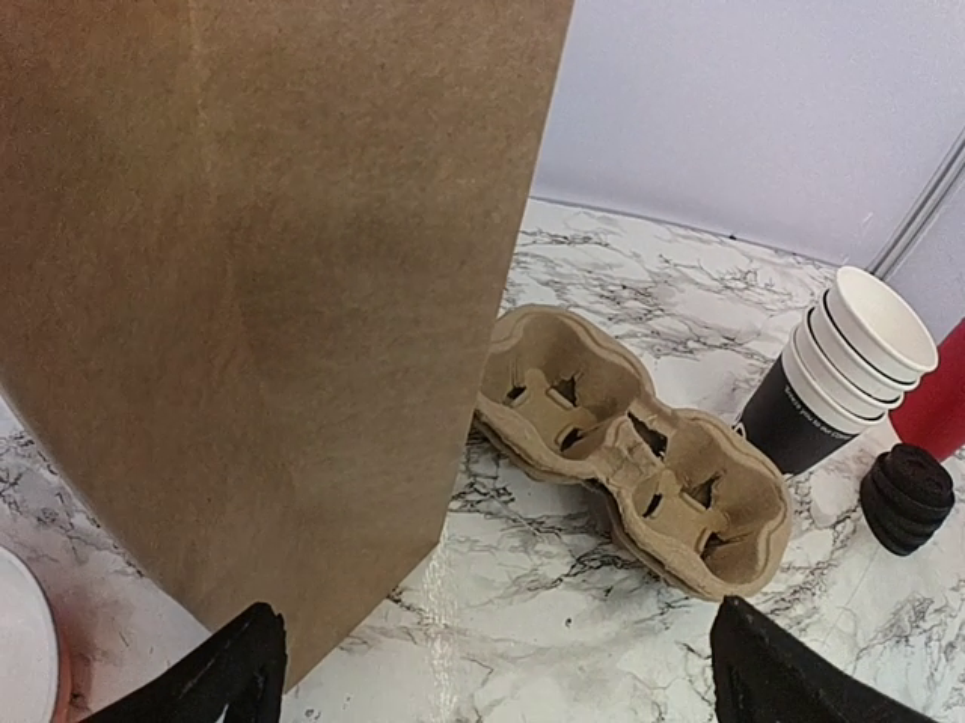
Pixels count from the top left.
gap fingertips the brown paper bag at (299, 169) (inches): 3.7
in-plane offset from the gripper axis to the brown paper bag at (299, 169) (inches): left: 1.3; up: 3.4
